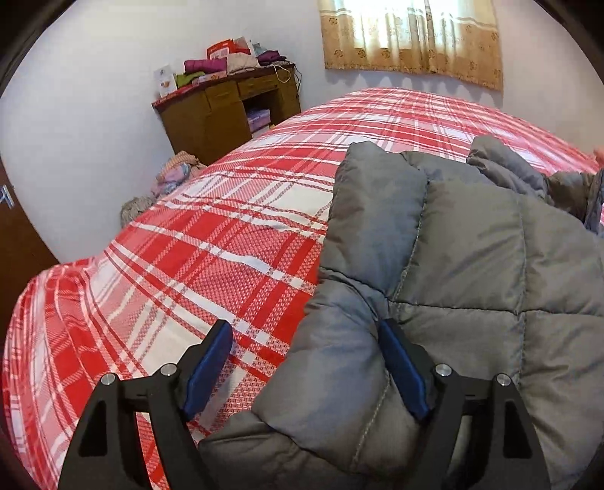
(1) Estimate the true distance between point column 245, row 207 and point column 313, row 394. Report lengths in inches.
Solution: 6.8 inches
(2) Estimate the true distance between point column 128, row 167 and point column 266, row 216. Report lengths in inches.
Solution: 66.1 inches
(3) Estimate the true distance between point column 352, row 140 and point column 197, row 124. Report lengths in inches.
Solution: 53.5 inches
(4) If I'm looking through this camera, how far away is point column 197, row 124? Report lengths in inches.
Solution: 47.1 inches
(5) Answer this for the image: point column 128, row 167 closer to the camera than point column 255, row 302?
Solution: no
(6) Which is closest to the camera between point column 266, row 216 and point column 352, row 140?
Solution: point column 266, row 216
